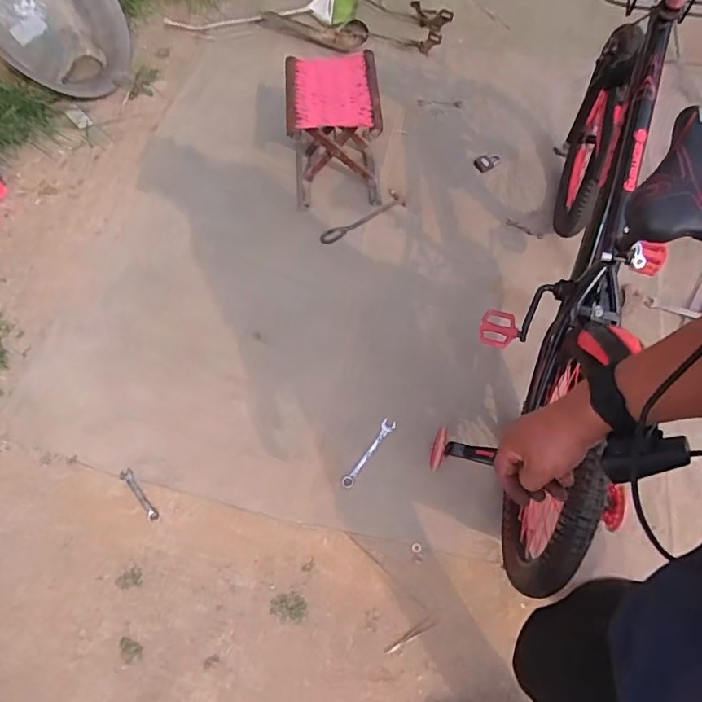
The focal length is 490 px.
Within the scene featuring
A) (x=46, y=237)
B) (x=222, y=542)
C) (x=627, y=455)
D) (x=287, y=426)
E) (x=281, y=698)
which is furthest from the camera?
(x=46, y=237)

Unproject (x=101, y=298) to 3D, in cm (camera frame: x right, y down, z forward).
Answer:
(-72.4, -15.2, 142.2)

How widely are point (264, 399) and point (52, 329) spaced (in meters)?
0.64

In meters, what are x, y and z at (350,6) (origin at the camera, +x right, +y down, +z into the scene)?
(-0.002, -1.433, 2.037)

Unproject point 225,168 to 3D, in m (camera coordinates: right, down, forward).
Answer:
(-0.415, -0.600, 1.616)

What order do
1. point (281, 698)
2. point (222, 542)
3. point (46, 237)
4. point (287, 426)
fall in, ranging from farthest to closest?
point (46, 237), point (287, 426), point (222, 542), point (281, 698)

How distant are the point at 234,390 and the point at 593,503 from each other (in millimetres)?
889

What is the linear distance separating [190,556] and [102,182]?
1.20 metres

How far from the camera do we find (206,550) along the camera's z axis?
3.671 feet

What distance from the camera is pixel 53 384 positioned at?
128.8cm

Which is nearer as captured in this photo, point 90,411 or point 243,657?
point 243,657

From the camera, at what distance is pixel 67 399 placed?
50.35 inches

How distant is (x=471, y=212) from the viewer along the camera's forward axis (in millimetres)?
1542

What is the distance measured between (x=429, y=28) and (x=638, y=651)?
1.99 metres

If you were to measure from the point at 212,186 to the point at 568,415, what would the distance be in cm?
137.9

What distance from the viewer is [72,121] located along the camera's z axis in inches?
65.88

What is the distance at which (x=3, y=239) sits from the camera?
148.6 centimetres

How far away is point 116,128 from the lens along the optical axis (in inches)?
68.07

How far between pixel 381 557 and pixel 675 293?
40.74 inches

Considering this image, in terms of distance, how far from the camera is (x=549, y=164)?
1569mm

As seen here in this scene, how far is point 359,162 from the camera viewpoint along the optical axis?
63.82 inches

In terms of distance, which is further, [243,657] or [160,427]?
[160,427]

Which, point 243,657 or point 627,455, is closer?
point 627,455
